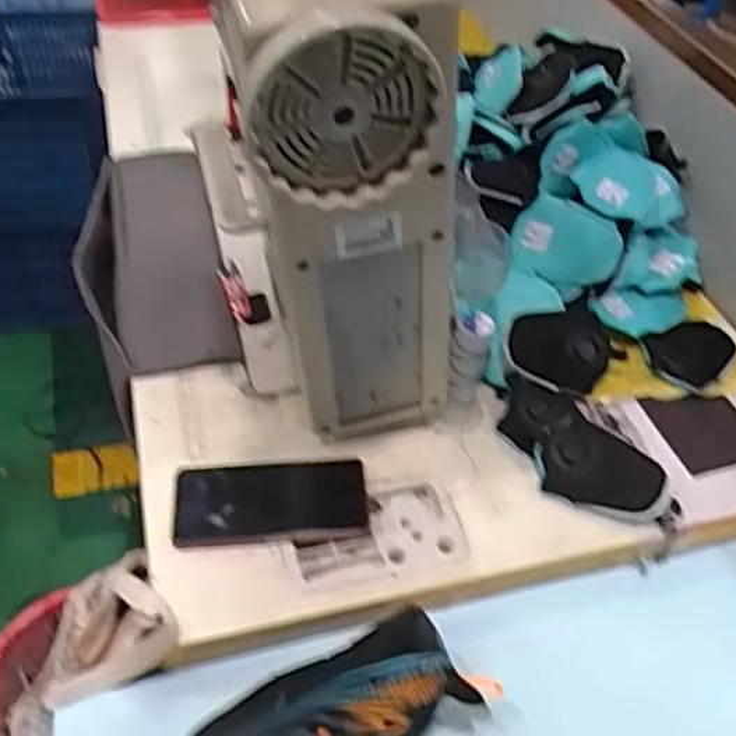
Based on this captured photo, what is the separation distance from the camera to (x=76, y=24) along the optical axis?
150.5 centimetres

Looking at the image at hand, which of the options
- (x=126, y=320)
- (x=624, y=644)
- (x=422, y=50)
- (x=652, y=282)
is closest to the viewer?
(x=422, y=50)

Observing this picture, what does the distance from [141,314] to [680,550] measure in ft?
2.175

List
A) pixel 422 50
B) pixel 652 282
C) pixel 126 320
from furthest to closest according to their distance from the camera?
1. pixel 126 320
2. pixel 652 282
3. pixel 422 50

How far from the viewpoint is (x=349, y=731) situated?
1.684 feet

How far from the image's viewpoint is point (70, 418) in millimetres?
1569

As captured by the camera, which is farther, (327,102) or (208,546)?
(208,546)

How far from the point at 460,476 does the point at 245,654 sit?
238 mm

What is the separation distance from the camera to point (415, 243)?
56.3 centimetres

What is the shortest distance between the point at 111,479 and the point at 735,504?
3.818 ft

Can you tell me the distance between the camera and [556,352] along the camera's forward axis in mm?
784

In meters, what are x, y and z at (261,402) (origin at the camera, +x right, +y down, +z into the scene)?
(-0.102, 0.033, 0.747)

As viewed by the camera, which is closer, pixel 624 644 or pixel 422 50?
pixel 422 50

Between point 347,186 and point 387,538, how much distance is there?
1.028ft

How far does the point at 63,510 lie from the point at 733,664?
48.00 inches

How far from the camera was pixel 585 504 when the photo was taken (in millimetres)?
688

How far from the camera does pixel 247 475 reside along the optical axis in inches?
26.89

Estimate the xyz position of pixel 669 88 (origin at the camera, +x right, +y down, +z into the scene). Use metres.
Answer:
(0.413, -0.383, 1.057)

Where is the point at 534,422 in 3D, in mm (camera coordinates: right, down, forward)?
(157, 51, 736)

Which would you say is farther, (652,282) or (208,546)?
(652,282)

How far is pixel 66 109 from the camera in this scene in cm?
125.5

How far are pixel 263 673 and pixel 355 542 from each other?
124 mm

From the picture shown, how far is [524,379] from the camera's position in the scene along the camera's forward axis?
773mm
